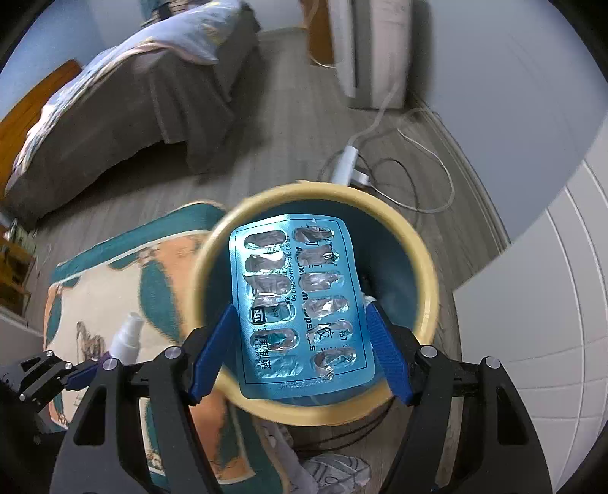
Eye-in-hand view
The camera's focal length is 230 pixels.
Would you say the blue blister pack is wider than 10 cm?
no
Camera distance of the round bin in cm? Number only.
26.4
